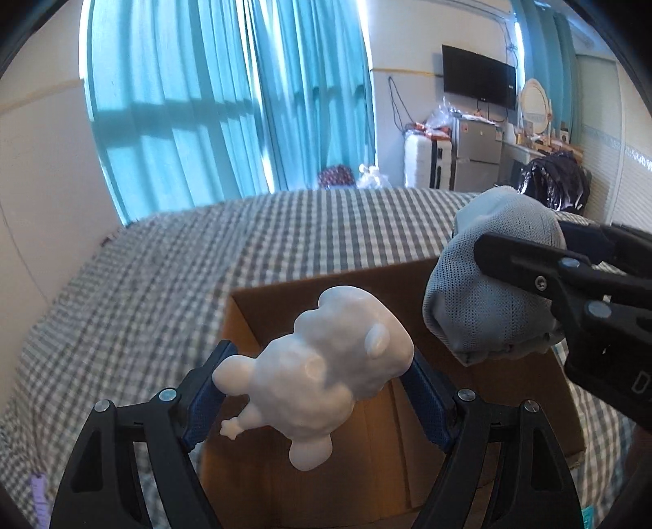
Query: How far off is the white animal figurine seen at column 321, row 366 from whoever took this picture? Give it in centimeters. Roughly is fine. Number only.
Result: 8
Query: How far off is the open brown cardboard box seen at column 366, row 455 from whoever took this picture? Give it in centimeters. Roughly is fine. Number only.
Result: 17
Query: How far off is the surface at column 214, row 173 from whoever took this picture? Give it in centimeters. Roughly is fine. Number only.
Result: 115
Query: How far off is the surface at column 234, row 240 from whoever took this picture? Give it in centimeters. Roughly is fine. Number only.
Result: 41
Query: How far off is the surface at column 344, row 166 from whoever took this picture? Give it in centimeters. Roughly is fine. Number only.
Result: 203
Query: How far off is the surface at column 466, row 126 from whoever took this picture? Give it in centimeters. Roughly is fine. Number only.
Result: 126
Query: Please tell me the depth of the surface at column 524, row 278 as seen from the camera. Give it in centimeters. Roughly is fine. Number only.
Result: 7
